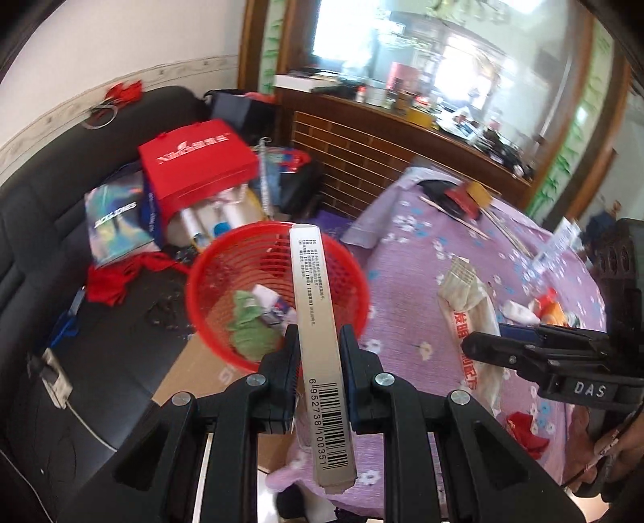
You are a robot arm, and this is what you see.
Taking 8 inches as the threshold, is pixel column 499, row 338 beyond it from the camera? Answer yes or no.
no
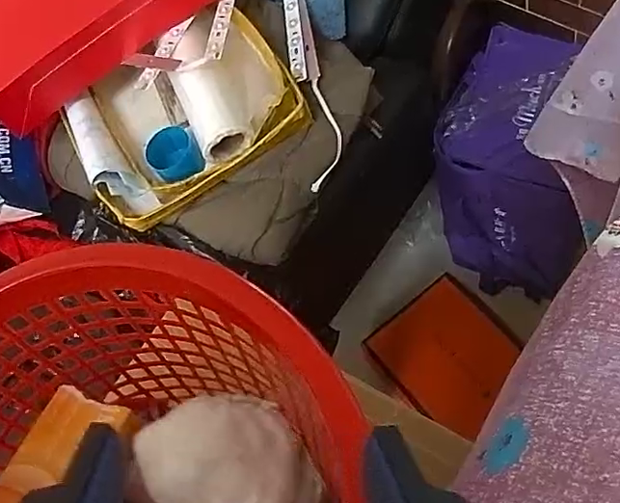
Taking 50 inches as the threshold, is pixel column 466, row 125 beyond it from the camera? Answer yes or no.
no
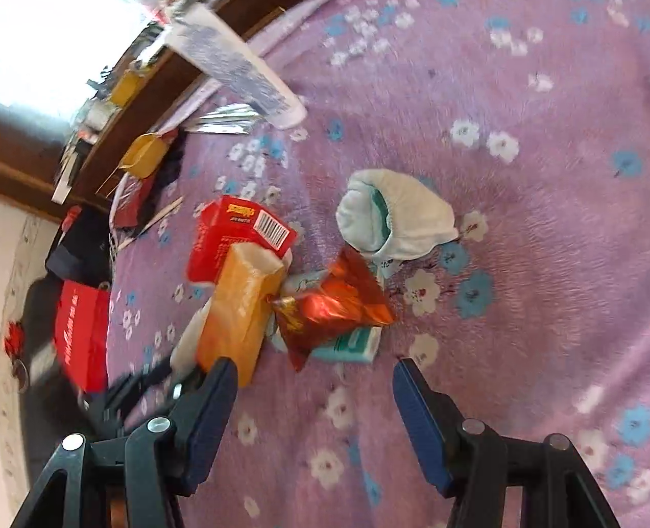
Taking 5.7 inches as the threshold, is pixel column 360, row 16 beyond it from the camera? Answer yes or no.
yes
